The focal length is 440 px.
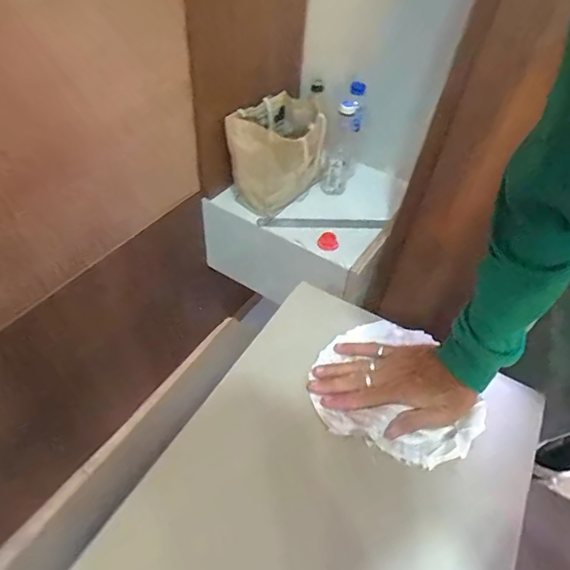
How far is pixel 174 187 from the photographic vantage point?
865mm

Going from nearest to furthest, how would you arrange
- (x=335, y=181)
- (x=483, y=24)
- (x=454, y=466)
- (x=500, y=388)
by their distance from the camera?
(x=454, y=466) < (x=500, y=388) < (x=483, y=24) < (x=335, y=181)

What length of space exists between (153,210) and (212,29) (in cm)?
34.3

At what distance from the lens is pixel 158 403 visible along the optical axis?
1.589 ft

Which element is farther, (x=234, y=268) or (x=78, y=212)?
(x=234, y=268)

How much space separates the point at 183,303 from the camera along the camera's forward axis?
1.107 meters

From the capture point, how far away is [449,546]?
15.19 inches

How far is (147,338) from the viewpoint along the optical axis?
1055 millimetres

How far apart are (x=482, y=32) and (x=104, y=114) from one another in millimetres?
553

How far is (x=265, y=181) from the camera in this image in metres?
0.885

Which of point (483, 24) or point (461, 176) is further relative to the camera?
point (461, 176)

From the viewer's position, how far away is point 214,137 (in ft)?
2.926

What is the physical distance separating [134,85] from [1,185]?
0.246 meters

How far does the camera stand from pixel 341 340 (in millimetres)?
532

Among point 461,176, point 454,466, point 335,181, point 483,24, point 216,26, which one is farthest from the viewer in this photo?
point 335,181

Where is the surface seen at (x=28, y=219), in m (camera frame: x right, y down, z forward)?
(-0.373, -0.095, 0.647)

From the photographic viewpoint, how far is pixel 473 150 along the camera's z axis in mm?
674

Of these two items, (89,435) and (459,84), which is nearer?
(459,84)

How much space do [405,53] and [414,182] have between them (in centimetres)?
40.1

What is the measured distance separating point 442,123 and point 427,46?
0.421 m

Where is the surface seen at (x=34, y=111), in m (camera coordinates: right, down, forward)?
(-0.329, -0.228, 0.585)

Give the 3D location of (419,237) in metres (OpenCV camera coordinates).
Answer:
(0.232, -0.082, 0.765)

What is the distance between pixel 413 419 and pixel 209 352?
9.46 inches
